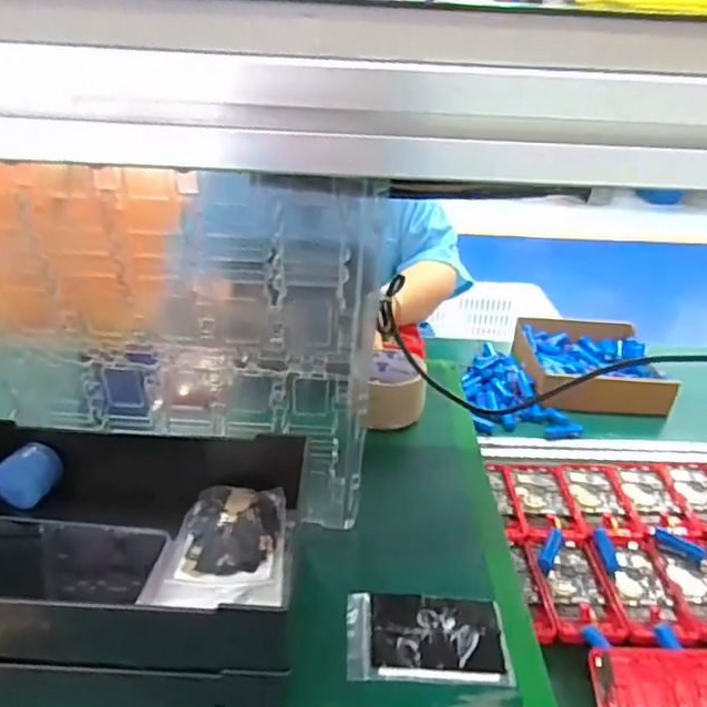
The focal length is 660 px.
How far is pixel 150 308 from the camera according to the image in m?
0.416

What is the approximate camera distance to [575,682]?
1.777ft

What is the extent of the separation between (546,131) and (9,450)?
20.42 inches

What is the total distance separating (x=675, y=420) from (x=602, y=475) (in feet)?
1.734

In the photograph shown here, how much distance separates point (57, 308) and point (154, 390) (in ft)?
0.282

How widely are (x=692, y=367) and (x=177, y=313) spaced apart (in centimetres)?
102.3

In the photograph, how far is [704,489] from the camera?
0.767 metres

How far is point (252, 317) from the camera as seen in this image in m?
0.436

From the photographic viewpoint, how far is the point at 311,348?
16.90 inches

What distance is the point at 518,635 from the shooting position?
458mm

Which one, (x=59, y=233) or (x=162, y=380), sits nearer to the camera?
(x=59, y=233)

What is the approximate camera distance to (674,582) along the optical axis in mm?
630

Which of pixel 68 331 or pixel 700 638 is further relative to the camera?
pixel 700 638

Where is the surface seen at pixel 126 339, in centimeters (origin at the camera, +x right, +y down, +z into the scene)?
(-14.8, -0.9, 42.7)

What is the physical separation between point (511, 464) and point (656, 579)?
0.660 feet

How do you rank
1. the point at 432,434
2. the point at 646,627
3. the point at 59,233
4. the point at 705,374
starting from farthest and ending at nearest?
the point at 705,374 > the point at 432,434 > the point at 646,627 > the point at 59,233

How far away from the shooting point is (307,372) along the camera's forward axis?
1.438ft

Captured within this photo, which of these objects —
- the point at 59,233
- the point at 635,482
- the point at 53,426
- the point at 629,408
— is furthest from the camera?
the point at 629,408

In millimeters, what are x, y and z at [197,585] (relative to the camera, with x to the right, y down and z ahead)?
(-97, 145, 398)

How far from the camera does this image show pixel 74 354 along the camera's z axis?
0.435m

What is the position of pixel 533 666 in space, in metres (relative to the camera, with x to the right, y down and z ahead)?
(0.122, 0.213, 0.437)

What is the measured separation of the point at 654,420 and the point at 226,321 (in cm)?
70.9

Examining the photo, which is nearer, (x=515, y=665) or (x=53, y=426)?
(x=515, y=665)
